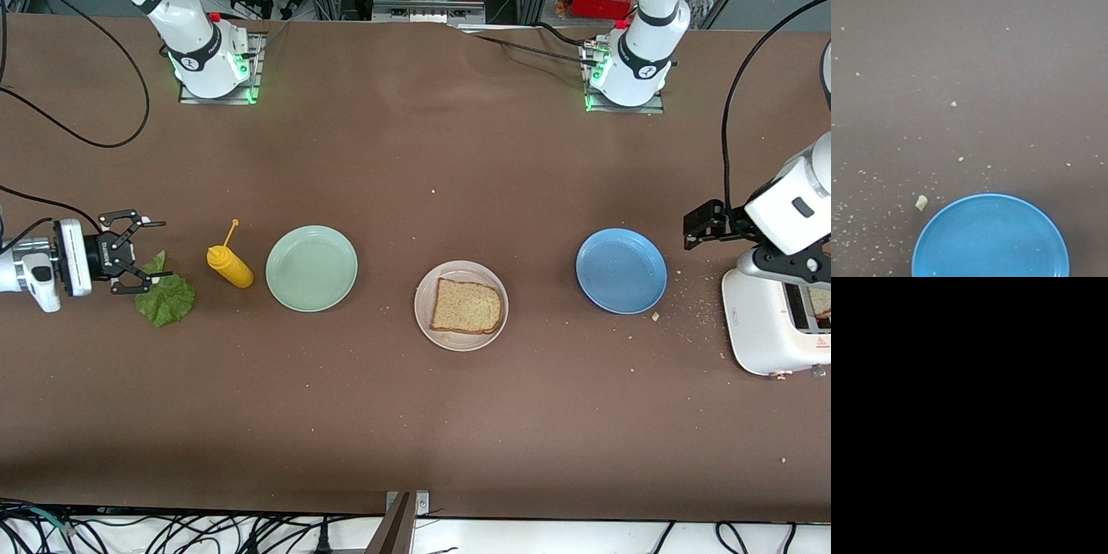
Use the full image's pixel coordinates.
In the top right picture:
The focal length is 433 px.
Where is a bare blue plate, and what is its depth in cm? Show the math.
Location: (990, 269)
Endpoints: (911, 269), (1069, 269)
Span in pixels = 1069 - 911 = 158 px
Real span ≈ 19.9 cm
Distance = focal length · real span / span in pixels = 433 · 19.9 / 158 = 54.5 cm
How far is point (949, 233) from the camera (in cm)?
54.8
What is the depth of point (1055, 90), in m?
0.538
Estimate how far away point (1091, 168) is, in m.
0.551
